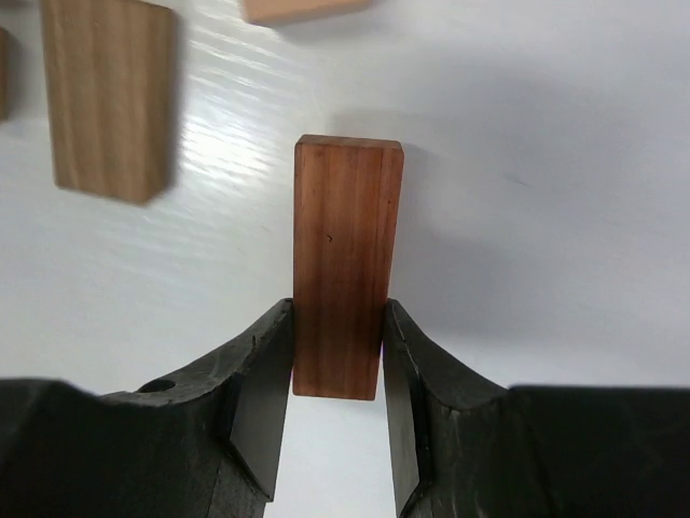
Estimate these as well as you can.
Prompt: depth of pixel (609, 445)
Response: 3.1 cm from the camera.

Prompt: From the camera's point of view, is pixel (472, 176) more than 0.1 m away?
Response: Yes.

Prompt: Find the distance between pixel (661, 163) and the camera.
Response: It's 13.7 cm away.

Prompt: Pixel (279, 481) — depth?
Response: Roughly 21.1 cm from the viewpoint.

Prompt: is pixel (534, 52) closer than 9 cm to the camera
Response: No.

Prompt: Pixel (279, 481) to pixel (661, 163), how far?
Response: About 21.2 cm apart.

